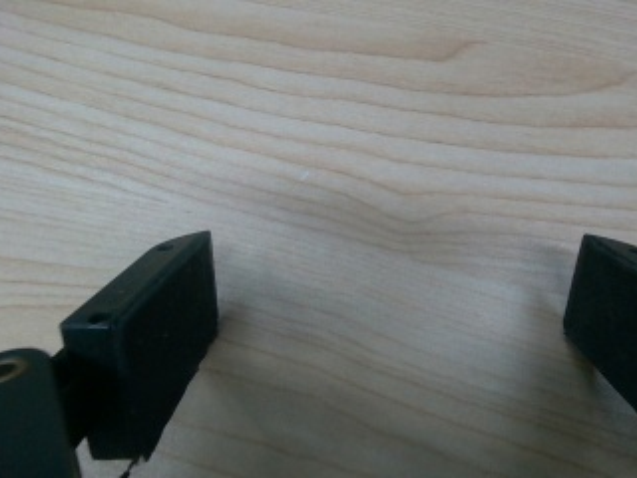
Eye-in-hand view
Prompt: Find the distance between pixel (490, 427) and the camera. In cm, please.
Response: 9.3 centimeters

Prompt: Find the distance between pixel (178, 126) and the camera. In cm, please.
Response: 13.3 centimeters

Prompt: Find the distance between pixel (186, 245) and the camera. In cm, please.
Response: 8.5 centimeters

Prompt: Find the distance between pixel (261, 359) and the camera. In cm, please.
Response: 10.3 centimeters

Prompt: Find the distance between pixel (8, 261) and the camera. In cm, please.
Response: 11.7 centimeters

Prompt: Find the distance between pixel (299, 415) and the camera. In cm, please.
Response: 9.7 centimeters

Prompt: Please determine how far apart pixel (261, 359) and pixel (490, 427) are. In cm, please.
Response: 5.4 centimeters

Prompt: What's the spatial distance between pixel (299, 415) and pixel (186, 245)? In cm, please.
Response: 4.5 centimeters

